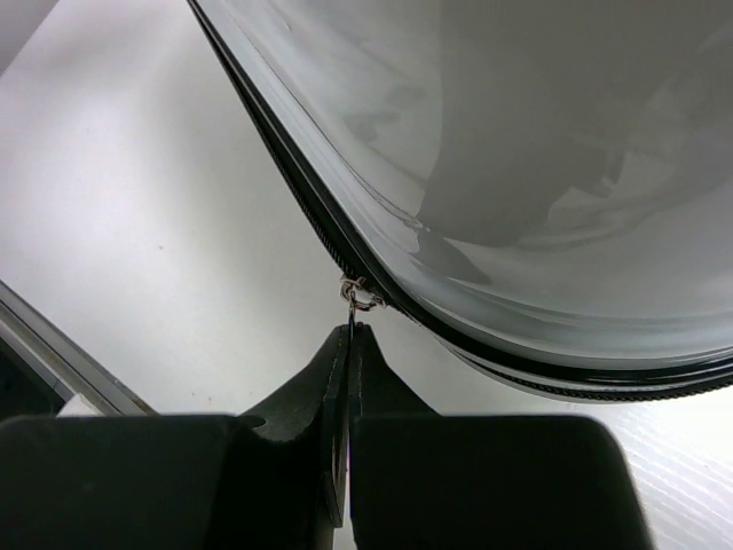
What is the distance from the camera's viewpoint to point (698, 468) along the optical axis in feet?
0.637

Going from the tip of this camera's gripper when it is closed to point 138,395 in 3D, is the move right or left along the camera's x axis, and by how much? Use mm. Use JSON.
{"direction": "left", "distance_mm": 145}

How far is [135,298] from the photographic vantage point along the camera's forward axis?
319mm

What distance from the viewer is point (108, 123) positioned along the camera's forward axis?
15.36 inches

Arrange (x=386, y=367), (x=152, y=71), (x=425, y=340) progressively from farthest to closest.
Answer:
(x=152, y=71) → (x=425, y=340) → (x=386, y=367)

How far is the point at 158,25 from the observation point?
1.347 feet

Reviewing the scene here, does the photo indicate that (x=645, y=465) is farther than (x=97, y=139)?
No

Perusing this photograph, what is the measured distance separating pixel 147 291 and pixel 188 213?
63 mm

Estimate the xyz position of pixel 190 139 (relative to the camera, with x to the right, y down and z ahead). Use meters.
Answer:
(-0.139, -0.109, 0.352)

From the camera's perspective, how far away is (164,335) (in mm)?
301

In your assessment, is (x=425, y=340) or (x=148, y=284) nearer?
(x=425, y=340)

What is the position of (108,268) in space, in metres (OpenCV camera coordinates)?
(-0.195, -0.007, 0.336)

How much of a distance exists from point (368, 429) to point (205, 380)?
0.272 metres

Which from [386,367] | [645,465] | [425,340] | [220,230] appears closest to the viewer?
[386,367]

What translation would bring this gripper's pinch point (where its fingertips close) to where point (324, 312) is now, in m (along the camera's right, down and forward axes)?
(-0.021, 0.001, 0.121)

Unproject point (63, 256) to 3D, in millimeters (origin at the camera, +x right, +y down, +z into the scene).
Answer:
(-242, -18, 355)

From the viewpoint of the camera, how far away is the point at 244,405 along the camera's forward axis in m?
0.267

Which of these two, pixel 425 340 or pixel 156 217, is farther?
pixel 156 217

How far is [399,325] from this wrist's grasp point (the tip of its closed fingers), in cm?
11.1

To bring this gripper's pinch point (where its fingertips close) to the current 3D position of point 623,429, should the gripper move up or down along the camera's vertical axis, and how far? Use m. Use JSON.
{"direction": "down", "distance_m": 0.050}

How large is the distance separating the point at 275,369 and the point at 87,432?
0.242m

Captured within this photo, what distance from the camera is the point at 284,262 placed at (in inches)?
11.41

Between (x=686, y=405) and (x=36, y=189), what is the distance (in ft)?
1.622

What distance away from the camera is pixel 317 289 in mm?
277

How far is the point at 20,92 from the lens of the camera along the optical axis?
17.66 inches

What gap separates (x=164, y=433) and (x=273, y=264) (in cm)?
26.4

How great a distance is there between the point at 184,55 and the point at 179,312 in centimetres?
23.2
